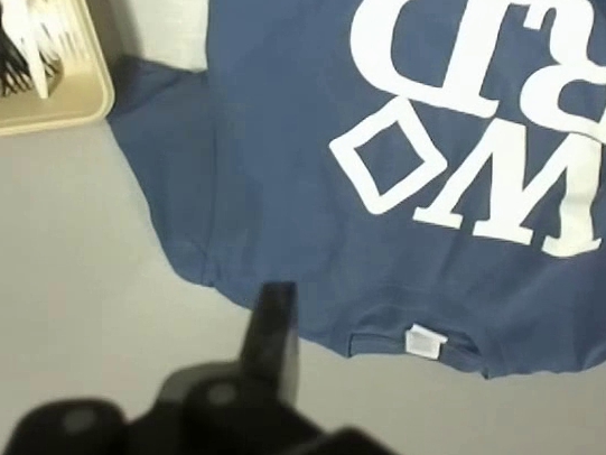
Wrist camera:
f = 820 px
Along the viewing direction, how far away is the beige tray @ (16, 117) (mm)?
654

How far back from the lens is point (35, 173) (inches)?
28.9

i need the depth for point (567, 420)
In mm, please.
803

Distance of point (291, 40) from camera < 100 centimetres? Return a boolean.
true

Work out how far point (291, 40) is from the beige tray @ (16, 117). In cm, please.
22.3

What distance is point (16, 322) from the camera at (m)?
0.832

